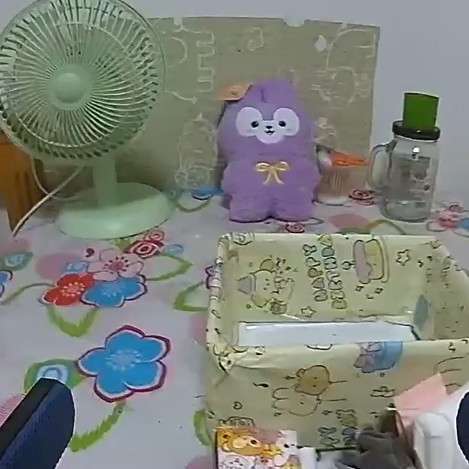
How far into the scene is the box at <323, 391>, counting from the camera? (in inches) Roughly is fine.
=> 11 in, roughly.
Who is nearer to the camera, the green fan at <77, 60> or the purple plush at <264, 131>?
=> It's the green fan.
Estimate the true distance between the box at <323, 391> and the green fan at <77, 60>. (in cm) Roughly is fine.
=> I get 42 cm.
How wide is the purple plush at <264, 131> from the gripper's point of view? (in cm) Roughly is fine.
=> 13 cm
